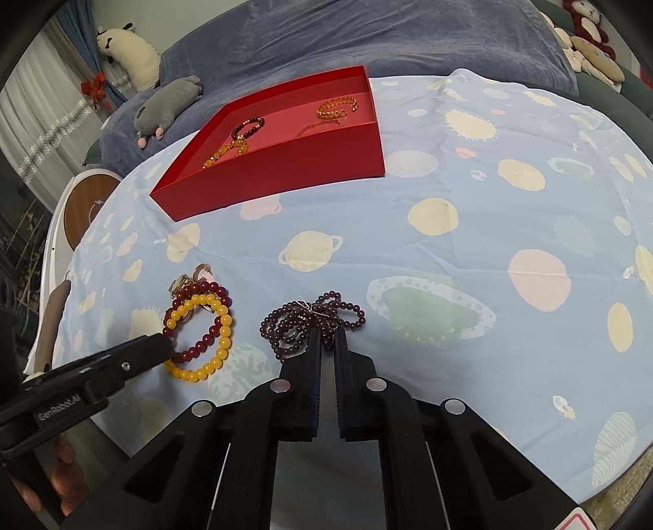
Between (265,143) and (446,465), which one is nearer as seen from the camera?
(446,465)

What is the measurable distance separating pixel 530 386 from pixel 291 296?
150mm

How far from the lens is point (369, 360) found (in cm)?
9.5

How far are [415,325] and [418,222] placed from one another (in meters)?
0.07

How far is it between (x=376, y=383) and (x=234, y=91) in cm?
117.4

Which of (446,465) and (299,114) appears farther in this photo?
(299,114)

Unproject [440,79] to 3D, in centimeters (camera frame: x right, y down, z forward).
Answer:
(18.4, -32.0, 29.2)

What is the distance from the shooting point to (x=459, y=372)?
107 millimetres

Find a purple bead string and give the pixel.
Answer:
[302, 320]

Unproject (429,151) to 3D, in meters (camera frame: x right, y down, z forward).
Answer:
(0.092, -0.112, 0.198)

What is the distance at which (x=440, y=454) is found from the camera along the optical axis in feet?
0.18

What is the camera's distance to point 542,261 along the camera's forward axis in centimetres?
11.9

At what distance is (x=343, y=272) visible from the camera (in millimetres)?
156

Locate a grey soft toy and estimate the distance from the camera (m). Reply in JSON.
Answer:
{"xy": [169, 104], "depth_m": 0.830}

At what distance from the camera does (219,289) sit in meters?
0.17

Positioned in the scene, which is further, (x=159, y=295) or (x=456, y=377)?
(x=159, y=295)

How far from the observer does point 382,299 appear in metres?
0.14

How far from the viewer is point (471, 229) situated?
0.15m

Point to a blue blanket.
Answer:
(388,36)

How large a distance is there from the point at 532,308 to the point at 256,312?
0.17m
